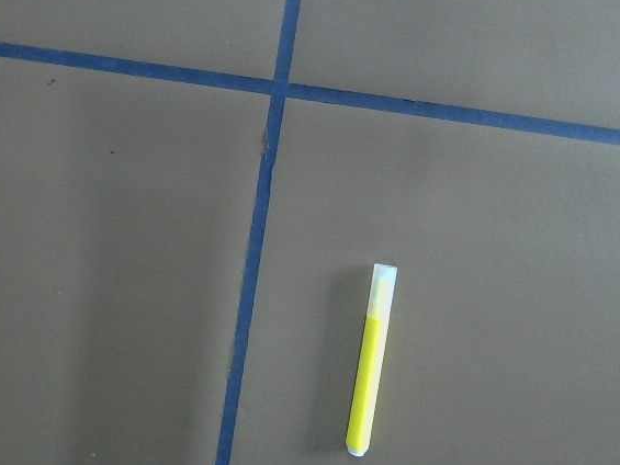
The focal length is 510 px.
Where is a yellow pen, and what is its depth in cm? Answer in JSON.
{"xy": [370, 361], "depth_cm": 35.1}
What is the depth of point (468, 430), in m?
0.356
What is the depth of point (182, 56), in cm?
35.3
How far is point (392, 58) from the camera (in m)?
0.347
